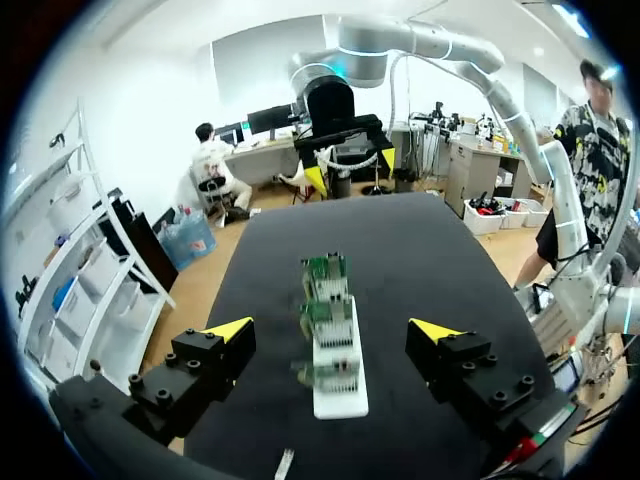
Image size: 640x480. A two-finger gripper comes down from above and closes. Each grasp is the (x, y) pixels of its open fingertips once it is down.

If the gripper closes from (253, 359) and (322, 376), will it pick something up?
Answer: No

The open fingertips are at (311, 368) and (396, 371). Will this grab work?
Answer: No

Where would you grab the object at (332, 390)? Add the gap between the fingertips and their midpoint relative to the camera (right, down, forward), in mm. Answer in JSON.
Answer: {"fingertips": [[288, 361], [370, 373]], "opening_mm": 86, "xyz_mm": [-1, 125, 186]}

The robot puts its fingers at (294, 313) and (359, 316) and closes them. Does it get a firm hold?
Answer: Yes

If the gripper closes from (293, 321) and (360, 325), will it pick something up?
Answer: No

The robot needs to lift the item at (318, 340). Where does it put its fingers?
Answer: [[291, 312], [363, 315]]

